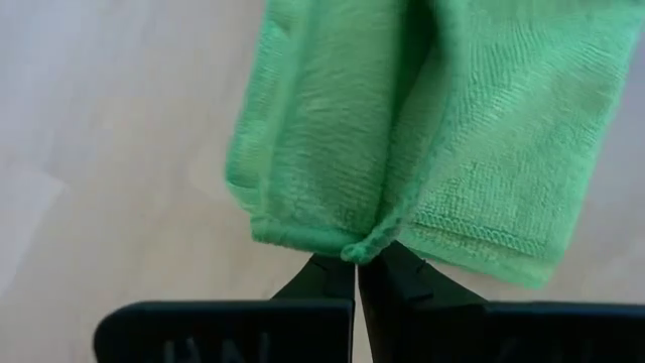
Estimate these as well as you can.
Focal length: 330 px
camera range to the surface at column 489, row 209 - 13.2 cm
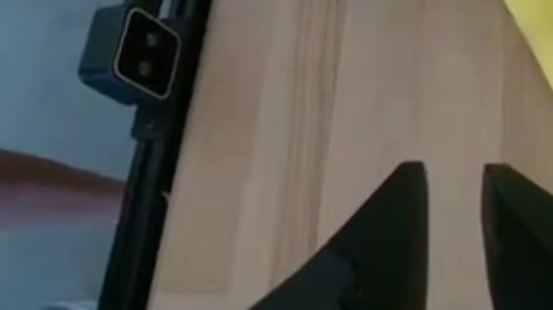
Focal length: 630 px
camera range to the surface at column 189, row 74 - 40.2 cm
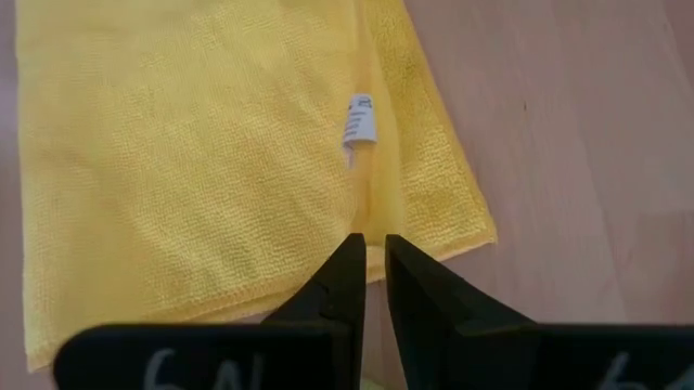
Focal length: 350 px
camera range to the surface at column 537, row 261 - 14.0 cm
